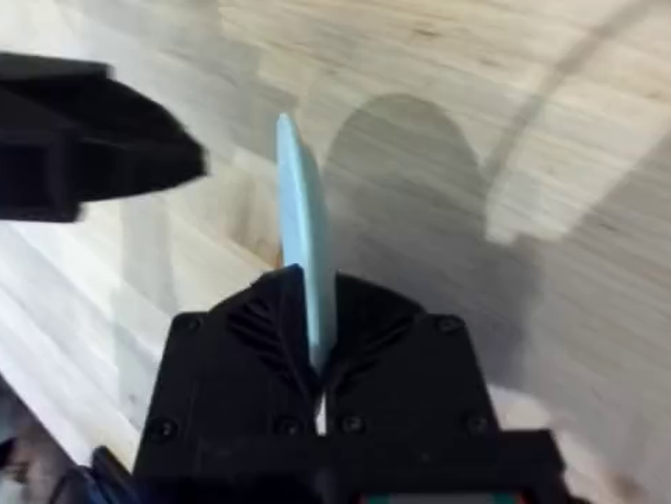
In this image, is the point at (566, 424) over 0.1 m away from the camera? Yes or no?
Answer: yes
